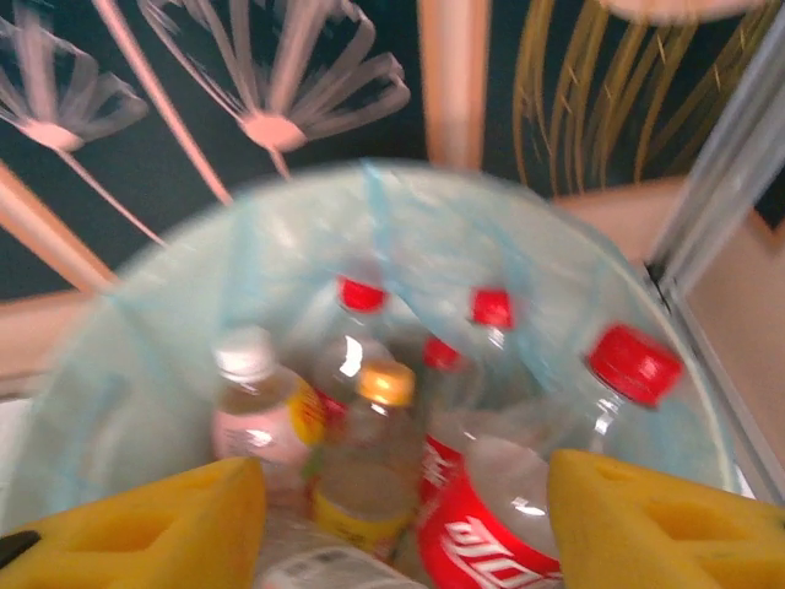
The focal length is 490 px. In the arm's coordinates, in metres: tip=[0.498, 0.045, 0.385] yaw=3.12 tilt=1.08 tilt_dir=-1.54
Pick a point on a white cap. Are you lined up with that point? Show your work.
White cap: at (243, 352)
Where the gripper would land, going straight down: (431, 564)
Error right in the picture ≈ -0.096 m
Error up in the picture ≈ 0.104 m
Picture right, in the arm's axes = (cos(yaw), sin(yaw)) = (cos(3.12), sin(3.12)) = (-1.000, 0.022)
Picture up, in the arm's axes = (-sin(yaw), cos(yaw)) = (-0.022, -1.000)
Move = error right × picture right + error up × picture up = -0.096 × (-1.000, 0.022) + 0.104 × (-0.022, -1.000) = (0.094, -0.106) m
Target = tip + move = (0.498, 0.045) + (0.094, -0.106) = (0.592, -0.061) m
Length of the move = √(0.094² + (-0.106)²) = 0.142 m
Lined up (within 0.02 m)? 0.142 ≥ 0.02, so no
